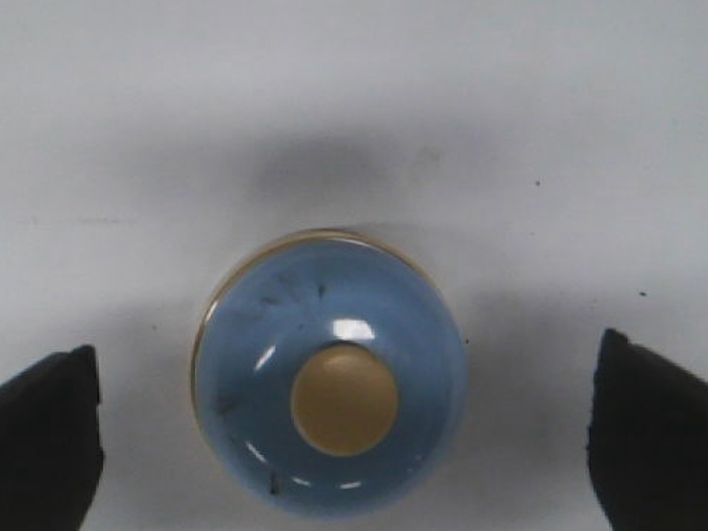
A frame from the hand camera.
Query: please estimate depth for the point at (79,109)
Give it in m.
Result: I'd estimate 0.165 metres.
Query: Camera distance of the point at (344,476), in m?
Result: That's 0.138 metres.
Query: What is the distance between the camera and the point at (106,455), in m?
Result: Looks like 0.166 metres.
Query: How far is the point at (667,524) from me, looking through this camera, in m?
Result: Roughly 0.085 metres from the viewpoint.
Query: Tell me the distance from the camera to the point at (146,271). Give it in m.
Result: Approximately 0.167 metres.
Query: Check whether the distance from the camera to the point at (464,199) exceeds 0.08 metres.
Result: Yes
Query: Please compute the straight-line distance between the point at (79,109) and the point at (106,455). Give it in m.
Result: My estimate is 0.083 metres.
